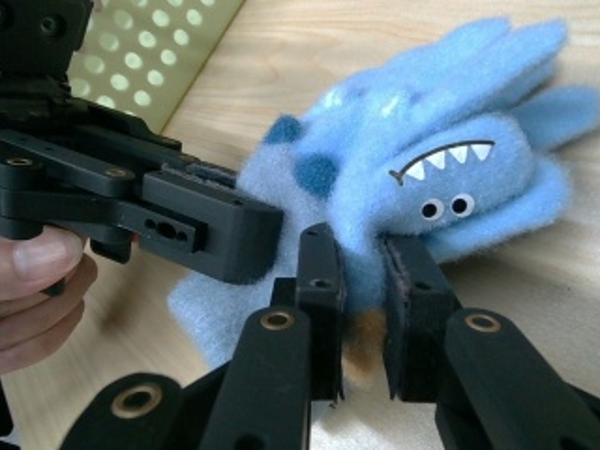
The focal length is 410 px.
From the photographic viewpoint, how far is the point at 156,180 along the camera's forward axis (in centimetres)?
11.4

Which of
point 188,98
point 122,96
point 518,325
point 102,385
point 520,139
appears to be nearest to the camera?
point 520,139

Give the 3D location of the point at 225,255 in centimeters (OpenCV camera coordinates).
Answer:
(-2.0, 0.8, 11.1)

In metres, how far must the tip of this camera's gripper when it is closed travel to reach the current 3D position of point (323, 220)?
0.010

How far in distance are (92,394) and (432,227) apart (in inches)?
7.59

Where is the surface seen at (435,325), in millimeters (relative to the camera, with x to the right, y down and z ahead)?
(22, 16, 65)

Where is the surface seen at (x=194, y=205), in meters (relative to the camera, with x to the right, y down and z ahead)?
(-0.029, -0.005, 0.112)

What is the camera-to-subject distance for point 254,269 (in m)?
0.113

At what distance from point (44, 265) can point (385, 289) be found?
0.102 meters

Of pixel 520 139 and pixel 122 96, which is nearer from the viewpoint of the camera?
pixel 520 139

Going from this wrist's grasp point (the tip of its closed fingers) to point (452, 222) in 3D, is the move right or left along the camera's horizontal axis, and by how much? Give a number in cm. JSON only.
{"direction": "right", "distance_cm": 1.9}

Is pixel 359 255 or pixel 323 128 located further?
pixel 323 128

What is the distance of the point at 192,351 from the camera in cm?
17.1

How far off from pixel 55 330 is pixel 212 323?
0.339 ft

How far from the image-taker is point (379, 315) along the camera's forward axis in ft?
0.268

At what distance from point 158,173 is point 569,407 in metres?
0.107

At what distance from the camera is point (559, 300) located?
9.9 cm

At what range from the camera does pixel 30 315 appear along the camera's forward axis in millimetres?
165

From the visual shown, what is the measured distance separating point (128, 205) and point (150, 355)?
10.0 cm

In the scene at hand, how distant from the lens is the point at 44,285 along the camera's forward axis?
129 mm

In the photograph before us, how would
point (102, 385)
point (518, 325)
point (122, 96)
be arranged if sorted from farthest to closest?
point (122, 96) → point (102, 385) → point (518, 325)

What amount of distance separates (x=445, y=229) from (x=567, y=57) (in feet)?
0.271

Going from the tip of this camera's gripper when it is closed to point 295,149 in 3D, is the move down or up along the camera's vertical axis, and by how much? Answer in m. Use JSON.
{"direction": "up", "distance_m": 0.029}

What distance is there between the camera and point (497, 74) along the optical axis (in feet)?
0.263

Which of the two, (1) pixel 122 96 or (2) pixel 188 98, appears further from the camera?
(2) pixel 188 98

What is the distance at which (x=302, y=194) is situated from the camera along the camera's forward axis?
0.115 m

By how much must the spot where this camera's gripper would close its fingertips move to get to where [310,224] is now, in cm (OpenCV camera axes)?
(-1.0, -0.7, 0.2)
